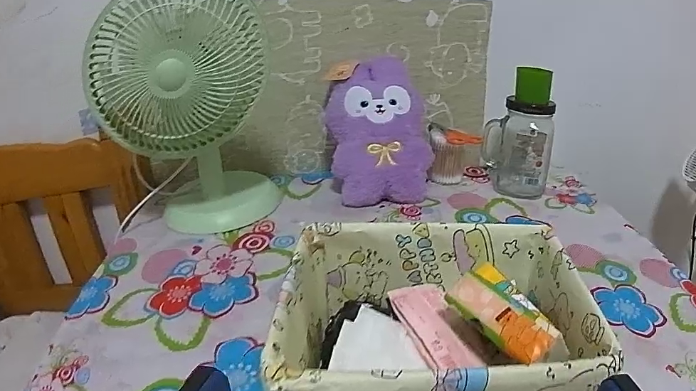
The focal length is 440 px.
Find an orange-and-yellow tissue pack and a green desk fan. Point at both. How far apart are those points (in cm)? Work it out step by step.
Orange-and-yellow tissue pack: pixel (501, 318), depth ≈ 23.6 cm
Green desk fan: pixel (178, 105), depth ≈ 39.2 cm
Gap across the image ≈ 34.4 cm
Depth gap = 39.2 - 23.6 = 15.6 cm
Straight-line distance = sqrt(gap across the image^2 + depth gap^2) = sqrt(34.4^2 + 15.6^2) = 37.8 cm
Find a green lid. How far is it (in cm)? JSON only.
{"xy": [534, 86], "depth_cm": 54.8}
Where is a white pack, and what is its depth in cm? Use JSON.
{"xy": [370, 347], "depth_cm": 25.3}
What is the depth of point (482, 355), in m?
0.260
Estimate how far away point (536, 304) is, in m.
0.335
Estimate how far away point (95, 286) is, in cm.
40.1
